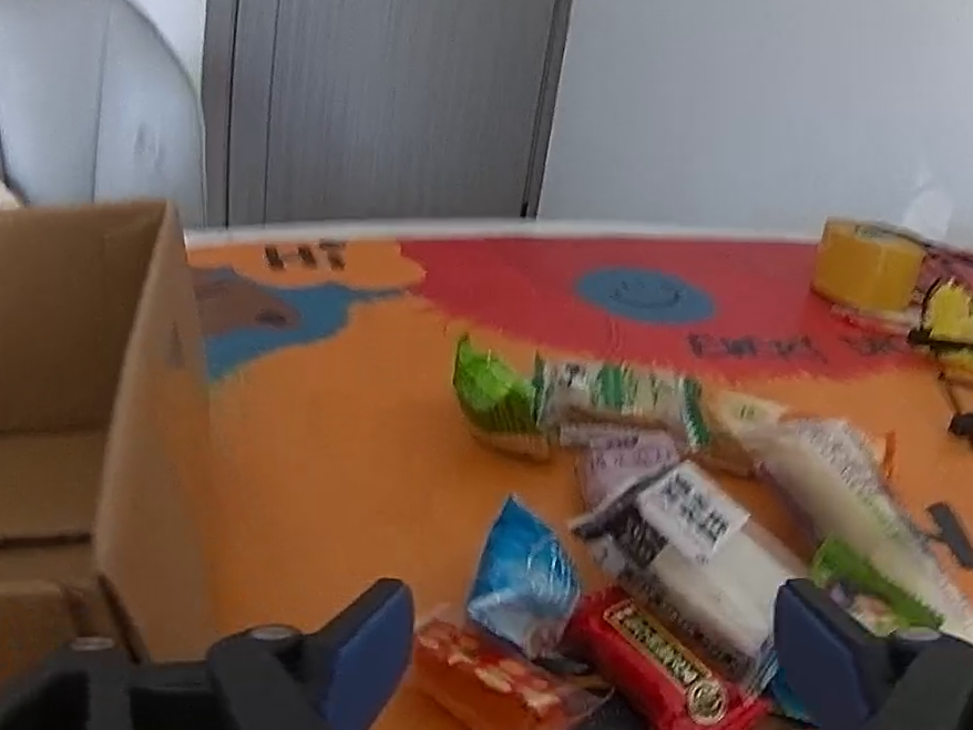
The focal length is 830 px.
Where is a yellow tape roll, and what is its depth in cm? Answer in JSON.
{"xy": [870, 265], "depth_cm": 57.8}
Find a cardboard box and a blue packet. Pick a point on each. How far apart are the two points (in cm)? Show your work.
Cardboard box: at (44, 335), depth ≈ 27.3 cm
Blue packet: at (525, 585), depth ≈ 24.5 cm
Difference in the image plane ≈ 21.2 cm
Depth difference = 27.3 - 24.5 = 2.8 cm
Distance = √(difference in the image plane² + depth difference²) = √(21.2² + 2.8²) = 21.4 cm
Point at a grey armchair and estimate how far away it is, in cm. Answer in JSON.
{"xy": [63, 84], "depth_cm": 75.3}
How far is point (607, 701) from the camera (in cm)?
24.5
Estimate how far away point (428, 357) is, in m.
0.419
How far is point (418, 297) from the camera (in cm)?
47.9
